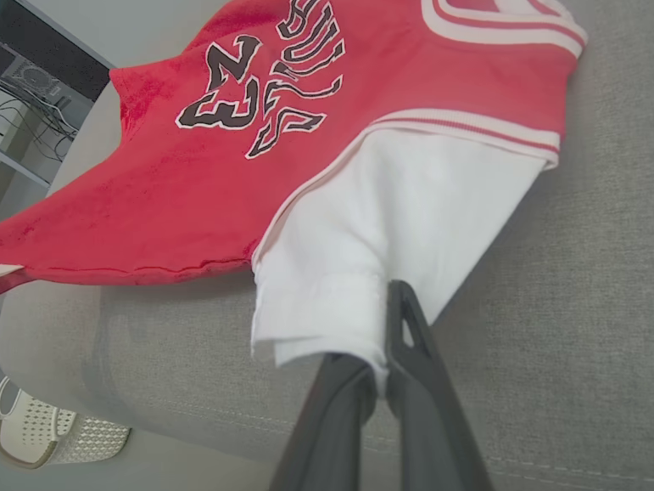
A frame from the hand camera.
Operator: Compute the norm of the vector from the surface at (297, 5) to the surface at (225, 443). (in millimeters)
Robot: 310 millimeters or so.
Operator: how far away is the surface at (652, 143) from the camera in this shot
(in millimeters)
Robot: That's 155 millimeters.
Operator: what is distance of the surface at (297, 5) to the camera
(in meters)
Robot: It's 0.327 meters away.
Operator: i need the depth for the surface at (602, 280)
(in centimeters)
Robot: Approximately 15.1 centimeters.
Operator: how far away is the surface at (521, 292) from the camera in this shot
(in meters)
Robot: 0.170 meters or so.
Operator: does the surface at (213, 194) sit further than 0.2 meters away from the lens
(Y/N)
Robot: Y
